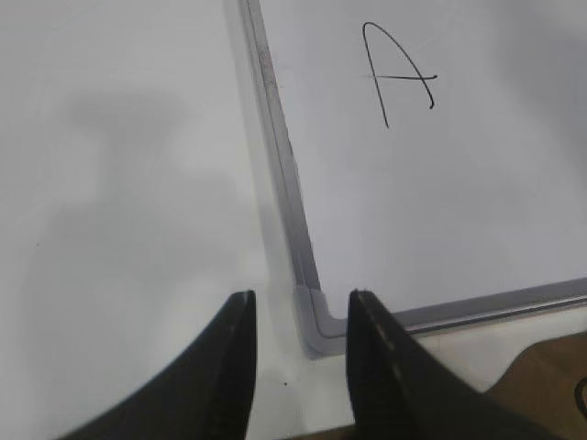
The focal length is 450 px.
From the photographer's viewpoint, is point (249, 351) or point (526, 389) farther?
point (526, 389)

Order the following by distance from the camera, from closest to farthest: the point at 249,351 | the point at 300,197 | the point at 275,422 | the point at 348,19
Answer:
1. the point at 249,351
2. the point at 275,422
3. the point at 300,197
4. the point at 348,19

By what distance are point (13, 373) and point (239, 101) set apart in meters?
0.271

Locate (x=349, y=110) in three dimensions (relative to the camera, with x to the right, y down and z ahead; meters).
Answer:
(0.049, -0.083, 0.396)

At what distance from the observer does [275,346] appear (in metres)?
0.317

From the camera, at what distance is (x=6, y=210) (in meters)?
0.358

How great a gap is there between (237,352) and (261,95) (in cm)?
34.0

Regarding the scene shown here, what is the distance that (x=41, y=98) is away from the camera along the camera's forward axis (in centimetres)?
40.5

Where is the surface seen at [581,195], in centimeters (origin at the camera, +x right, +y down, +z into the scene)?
(23.1, -0.8, 36.7)

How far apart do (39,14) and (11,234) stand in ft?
0.769

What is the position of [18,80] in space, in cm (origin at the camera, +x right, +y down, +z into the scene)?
(-24.9, -11.3, 41.3)

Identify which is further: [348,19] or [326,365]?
[348,19]

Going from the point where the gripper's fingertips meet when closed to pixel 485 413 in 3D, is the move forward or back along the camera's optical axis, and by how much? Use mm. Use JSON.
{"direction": "back", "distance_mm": 54}

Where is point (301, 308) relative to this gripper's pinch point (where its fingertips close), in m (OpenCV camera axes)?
(0.003, 0.042, 0.202)

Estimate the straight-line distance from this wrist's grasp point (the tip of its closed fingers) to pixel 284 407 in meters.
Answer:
0.208

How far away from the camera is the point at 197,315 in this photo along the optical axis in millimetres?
326

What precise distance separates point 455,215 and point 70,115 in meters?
0.337

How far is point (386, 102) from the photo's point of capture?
1.315 ft

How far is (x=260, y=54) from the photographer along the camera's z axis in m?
0.423

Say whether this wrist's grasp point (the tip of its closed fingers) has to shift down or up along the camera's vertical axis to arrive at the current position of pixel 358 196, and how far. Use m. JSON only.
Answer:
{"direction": "up", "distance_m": 0.038}

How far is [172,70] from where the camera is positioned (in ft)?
1.386

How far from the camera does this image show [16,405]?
298 millimetres

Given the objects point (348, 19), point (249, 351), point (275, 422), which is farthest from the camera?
point (348, 19)

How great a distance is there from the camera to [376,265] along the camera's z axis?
13.25 inches

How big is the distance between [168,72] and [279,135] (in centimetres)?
12.6

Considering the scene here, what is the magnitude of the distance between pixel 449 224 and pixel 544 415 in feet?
0.468

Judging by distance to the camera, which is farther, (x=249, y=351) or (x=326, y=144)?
(x=326, y=144)
